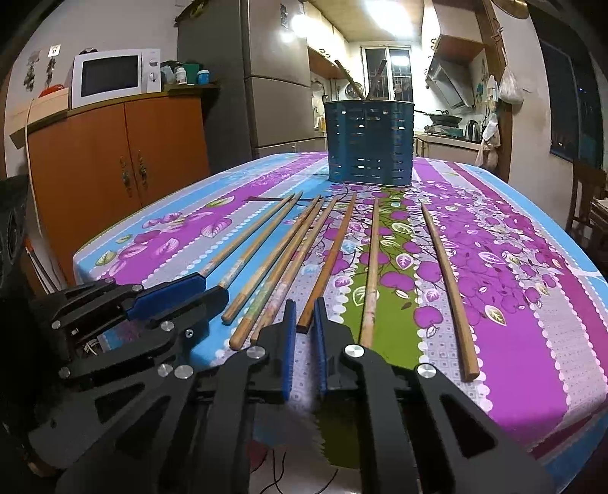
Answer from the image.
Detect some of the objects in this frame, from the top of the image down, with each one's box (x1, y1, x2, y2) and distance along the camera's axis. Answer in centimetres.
range hood: [426, 59, 475, 110]; 140.8 cm
white bottle: [175, 66, 187, 85]; 68.3 cm
dark blue plastic basket: [325, 100, 414, 186]; 32.7 cm
black frying pan: [414, 110, 462, 127]; 168.3 cm
wooden chopstick: [218, 192, 302, 289]; 17.0 cm
wooden chopstick: [297, 193, 357, 333]; 14.5 cm
wooden chopstick: [199, 193, 294, 277]; 17.9 cm
wooden chopstick: [250, 197, 338, 344]; 14.5 cm
wooden chopstick: [359, 198, 379, 348]; 10.8 cm
wooden chopstick: [421, 204, 480, 382]; 7.8 cm

